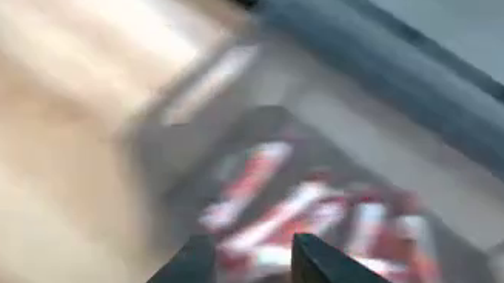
If the hand keeps moving straight where it points, how far until the fingertips are level with the slim pink-and-white candy stick seen at (270, 154)? (in mm)
Answer: approx. 170 millimetres
The slim pink-and-white candy stick seen at (270, 154) left of the gripper?
Answer: no
